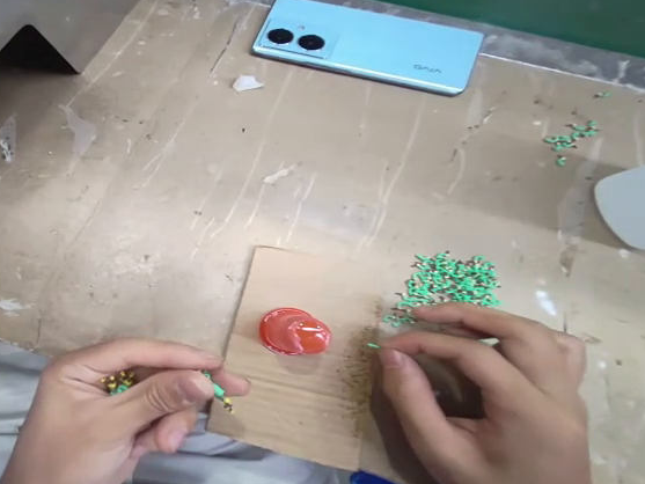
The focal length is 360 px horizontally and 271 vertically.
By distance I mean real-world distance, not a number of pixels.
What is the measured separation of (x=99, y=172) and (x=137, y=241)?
7.6 centimetres

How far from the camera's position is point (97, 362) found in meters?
0.14

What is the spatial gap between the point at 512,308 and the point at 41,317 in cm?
31.0

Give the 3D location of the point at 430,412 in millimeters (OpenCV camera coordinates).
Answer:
(48, 115, 227)

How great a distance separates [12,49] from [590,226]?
461mm

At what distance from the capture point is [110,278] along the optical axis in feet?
0.70

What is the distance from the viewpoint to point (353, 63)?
32.0 cm

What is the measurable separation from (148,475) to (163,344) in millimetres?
228

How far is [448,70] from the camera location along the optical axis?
348 mm

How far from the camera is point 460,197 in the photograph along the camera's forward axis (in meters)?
0.33

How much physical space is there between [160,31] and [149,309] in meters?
0.29

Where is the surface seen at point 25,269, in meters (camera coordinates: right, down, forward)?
(-0.188, 0.025, 0.189)

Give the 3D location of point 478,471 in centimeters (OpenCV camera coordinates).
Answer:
(6.5, 14.2, 21.6)

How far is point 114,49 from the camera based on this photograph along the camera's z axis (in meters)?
0.26

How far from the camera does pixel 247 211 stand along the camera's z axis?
265mm

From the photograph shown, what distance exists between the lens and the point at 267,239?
0.27m

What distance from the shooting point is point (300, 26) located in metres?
0.31
